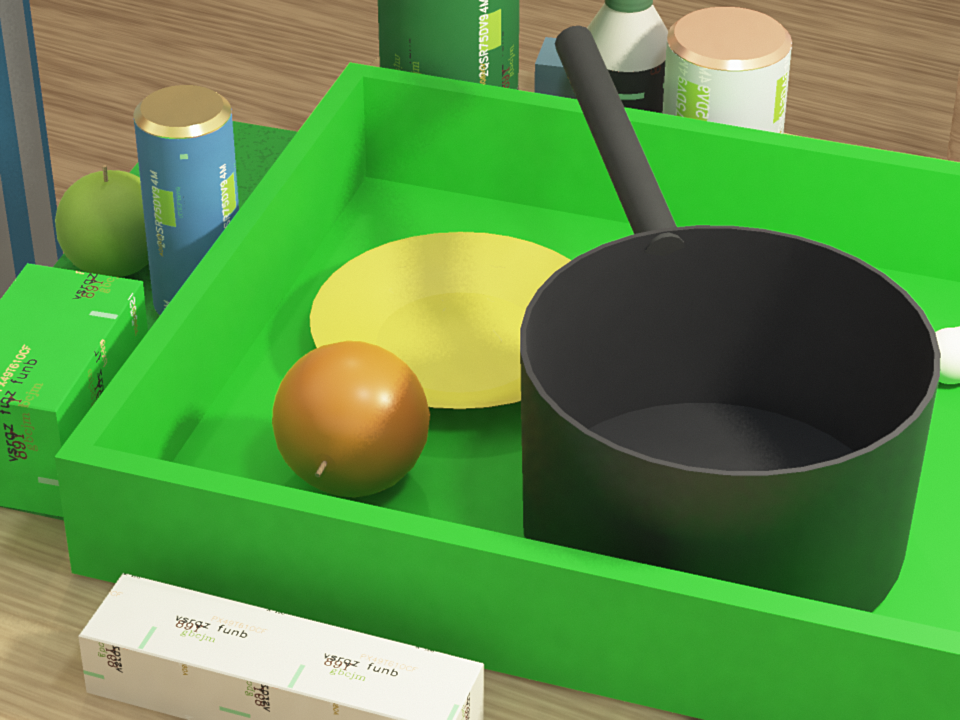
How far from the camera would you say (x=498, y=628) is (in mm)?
1050

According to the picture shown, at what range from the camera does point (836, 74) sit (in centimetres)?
314.9

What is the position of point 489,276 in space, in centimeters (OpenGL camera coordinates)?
(0.6, 4.8, -130.7)

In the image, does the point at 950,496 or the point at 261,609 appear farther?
the point at 950,496

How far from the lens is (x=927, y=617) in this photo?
3.585ft

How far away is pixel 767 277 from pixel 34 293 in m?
0.385

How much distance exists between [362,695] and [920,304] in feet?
1.522

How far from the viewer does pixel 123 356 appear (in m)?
1.191

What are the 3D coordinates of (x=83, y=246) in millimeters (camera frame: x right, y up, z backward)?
(-228, 65, -1293)

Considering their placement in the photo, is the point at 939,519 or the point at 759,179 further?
the point at 759,179

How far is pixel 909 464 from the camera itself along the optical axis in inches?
41.11

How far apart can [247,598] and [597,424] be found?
22.1cm

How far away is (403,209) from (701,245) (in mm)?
278

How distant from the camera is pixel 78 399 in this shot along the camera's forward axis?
44.82 inches

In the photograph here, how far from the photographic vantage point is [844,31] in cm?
324.8

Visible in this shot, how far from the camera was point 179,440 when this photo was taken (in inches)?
46.88

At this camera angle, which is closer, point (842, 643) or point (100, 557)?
point (842, 643)
